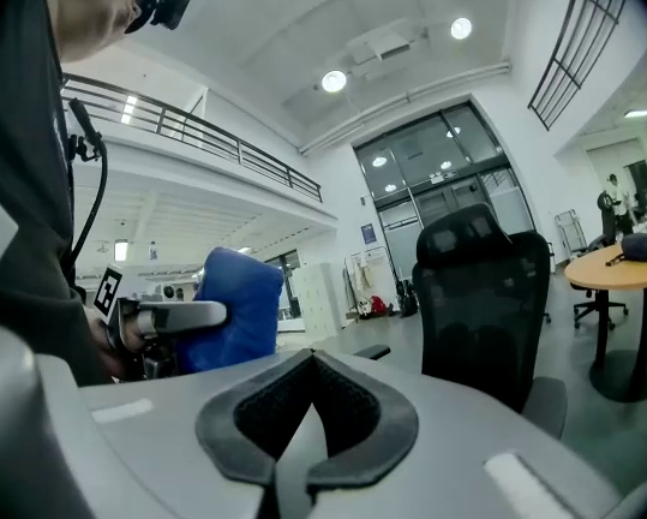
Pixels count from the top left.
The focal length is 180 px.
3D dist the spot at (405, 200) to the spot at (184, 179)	4.2 metres
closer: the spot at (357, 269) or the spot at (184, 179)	The spot at (184, 179)
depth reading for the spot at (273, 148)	3.5 metres
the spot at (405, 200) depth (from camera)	3.9 metres
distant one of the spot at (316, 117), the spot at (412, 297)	The spot at (316, 117)
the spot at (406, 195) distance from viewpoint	3.9 metres
